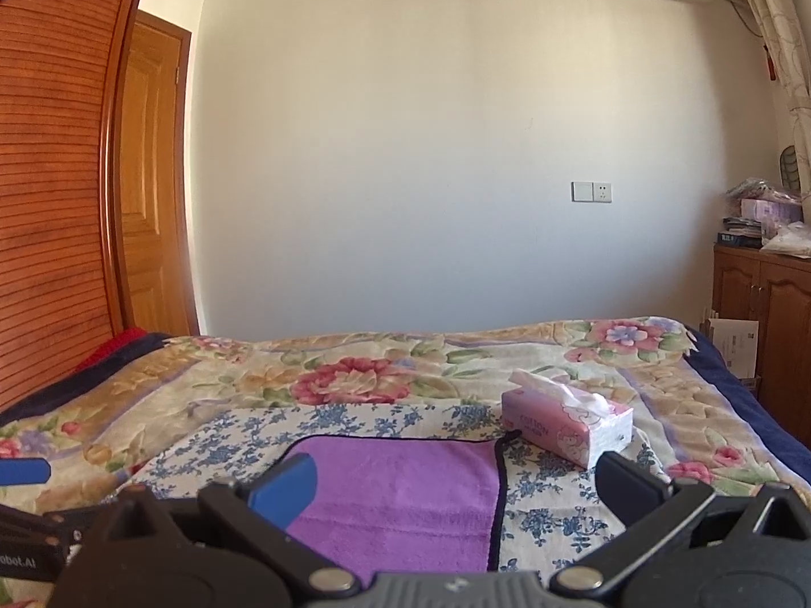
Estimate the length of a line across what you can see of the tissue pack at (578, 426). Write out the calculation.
Real size ≈ 17.7 cm
Opposite edges: (501, 396), (627, 446)
Apparent size = √((627 − 501)² + (446 − 396)²) = 136 px
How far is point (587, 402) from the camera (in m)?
0.46
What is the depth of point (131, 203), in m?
1.34
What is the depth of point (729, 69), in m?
1.31
